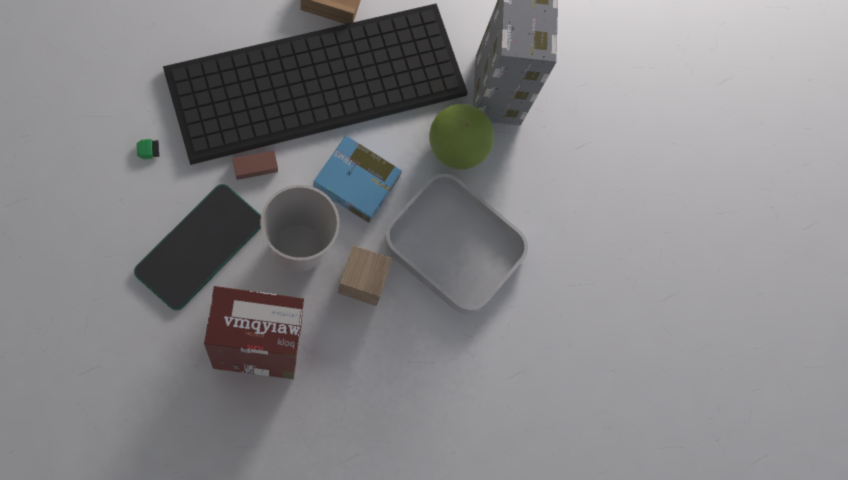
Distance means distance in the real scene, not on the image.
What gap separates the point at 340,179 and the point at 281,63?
0.565ft

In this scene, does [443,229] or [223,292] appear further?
[443,229]

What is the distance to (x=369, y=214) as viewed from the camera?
130.7cm

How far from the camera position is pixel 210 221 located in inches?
51.12

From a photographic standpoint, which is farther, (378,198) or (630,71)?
(630,71)

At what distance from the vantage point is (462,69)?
55.28 inches

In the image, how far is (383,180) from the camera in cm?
132.1

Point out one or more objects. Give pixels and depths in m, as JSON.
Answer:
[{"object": "block", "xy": [364, 275], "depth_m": 1.262}, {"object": "box", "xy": [515, 58], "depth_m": 1.209}]

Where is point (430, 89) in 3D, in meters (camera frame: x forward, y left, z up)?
(1.375, -0.008, 0.190)

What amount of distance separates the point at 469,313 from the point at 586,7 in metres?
0.45

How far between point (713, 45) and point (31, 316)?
3.060ft

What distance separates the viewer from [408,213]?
1338 millimetres

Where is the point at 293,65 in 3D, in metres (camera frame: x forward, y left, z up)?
(1.357, 0.163, 0.218)

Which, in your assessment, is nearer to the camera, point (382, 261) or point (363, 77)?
point (382, 261)

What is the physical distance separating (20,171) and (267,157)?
0.957ft

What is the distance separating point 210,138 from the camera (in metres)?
1.32

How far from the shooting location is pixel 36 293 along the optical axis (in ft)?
4.12

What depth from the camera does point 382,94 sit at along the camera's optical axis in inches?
53.62
